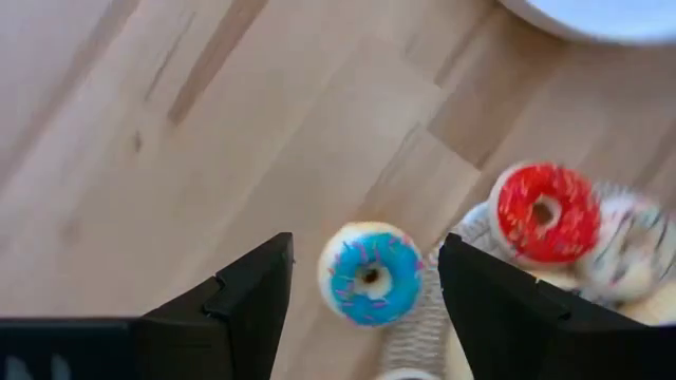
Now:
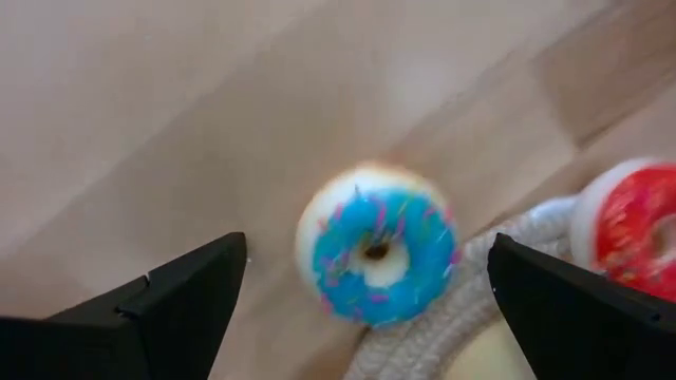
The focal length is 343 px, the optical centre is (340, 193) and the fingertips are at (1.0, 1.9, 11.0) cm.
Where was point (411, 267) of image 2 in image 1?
[394, 280]
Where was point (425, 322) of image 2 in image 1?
[420, 315]
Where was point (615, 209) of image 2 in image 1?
[505, 202]
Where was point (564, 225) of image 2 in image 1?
[486, 222]
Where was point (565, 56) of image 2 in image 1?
[448, 117]
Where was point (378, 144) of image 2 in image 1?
[351, 207]
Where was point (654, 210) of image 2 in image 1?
[526, 196]
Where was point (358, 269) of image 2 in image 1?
[362, 291]
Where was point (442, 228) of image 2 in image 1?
[403, 250]
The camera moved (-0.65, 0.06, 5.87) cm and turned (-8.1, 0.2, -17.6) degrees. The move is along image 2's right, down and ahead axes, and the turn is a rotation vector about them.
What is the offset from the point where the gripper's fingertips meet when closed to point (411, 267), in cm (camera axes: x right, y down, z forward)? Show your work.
In image 1: (394, 280)
Lens distortion: small
Corrected for the turn = (394, 280) rotated by (8.1, -0.2, 17.6) degrees = (371, 242)
Shift in x = 371 − 411 = -40 px
Pixels from centre = 371 − 340 = 31 px
Depth = (focal length × move right − pixels from centre × move ahead) / shift = (343 × (-0.65) − 31 × 5.87) / (-40) = (-222.95 − 181.97) / (-40) = -404.92 / (-40) = 10.1 cm
Right of the camera = (x − centre x) × depth / focal length = (411 − 340) × 10.1 / 343 = 2.1 cm
Down from the camera = (y − centre y) × depth / focal length = (267 − 193) × 10.1 / 343 = 2.2 cm
Offset = (right, down, depth) − fingertips = (2.1, 2.2, 10.1) − (1.0, 1.9, 11.0) = (1.1, 0.3, -0.9) cm
If I closed now, would that point be between the fingertips? yes
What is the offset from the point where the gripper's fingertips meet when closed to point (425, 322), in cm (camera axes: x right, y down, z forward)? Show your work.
In image 1: (420, 315)
Lens distortion: small
Corrected for the turn = (420, 315) rotated by (8.1, -0.2, 17.6) degrees = (384, 280)
Shift in y = 280 − 322 = -42 px
Pixels from centre = 280 − 193 = 87 px
Depth = (focal length × move down − pixels from centre × move ahead) / shift = (343 × 0.06 − 87 × 5.87) / (-42) = (20.58 − 510.69) / (-42) = -490.11 / (-42) = 11.7 cm
Right of the camera = (x − centre x) × depth / focal length = (425 − 340) × 11.7 / 343 = 2.9 cm
Down from the camera = (y − centre y) × depth / focal length = (322 − 193) × 11.7 / 343 = 4.4 cm
Offset = (right, down, depth) − fingertips = (2.9, 4.4, 11.7) − (1.0, 1.9, 11.0) = (1.9, 2.5, 0.7) cm
If I closed now, would that point be between the fingertips? no
